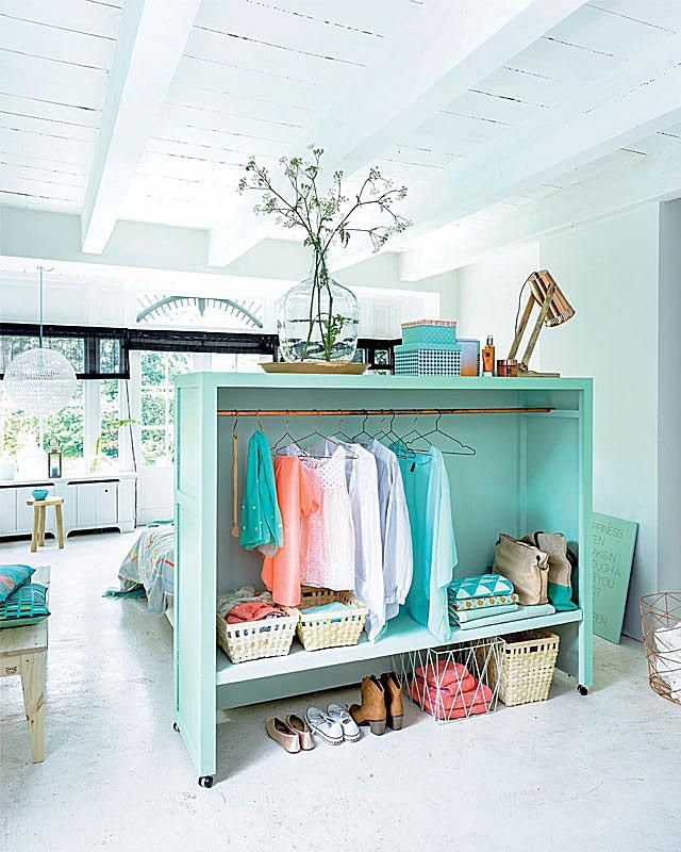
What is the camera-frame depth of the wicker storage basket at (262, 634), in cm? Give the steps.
Opposite edges: (216, 637), (295, 634)
True span across the line of sight: about 29.9 cm
Apparent span = sqrt((295 - 216)^2 + (637 - 634)^2) = 79 px
Focal length: about 700 px
Distance = focal length * true span / apparent span = 700 * 29.9 / 79 = 264.9 cm
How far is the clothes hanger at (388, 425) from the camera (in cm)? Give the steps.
Opposite edges: (389, 410), (389, 446)
True span across the line of sight: about 16.8 cm
Apparent span = 446 - 410 = 36 px
Distance = focal length * true span / apparent span = 700 * 16.8 / 36 = 326.7 cm
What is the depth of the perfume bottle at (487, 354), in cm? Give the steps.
Opposite edges: (488, 336), (488, 376)
True span across the line of sight: about 18.3 cm
Apparent span = 376 - 336 = 40 px
Distance = focal length * true span / apparent span = 700 * 18.3 / 40 = 320.2 cm
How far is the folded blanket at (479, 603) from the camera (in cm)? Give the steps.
Opposite edges: (448, 605), (517, 599)
True span across the line of sight: about 30.2 cm
Apparent span = sqrt((517 - 448)^2 + (605 - 599)^2) = 69 px
Distance = focal length * true span / apparent span = 700 * 30.2 / 69 = 306.4 cm
